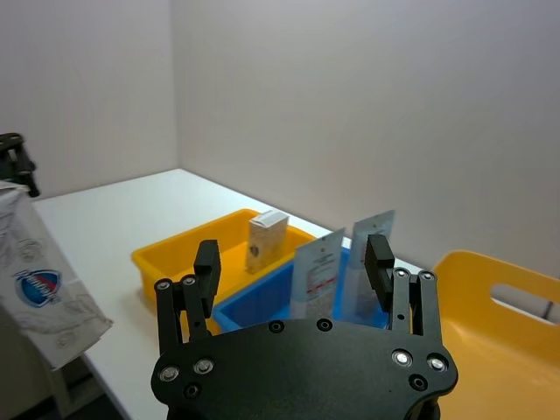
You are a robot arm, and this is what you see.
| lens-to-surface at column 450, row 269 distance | 17.9 in |
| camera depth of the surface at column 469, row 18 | 19.0 in |
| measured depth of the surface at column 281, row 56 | 28.2 in |
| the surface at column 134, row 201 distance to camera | 32.9 in |
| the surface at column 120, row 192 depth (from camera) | 34.8 in |
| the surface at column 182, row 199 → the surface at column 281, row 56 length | 16.2 in |
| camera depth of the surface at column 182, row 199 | 33.8 in |
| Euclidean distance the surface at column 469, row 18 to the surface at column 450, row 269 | 13.9 in |
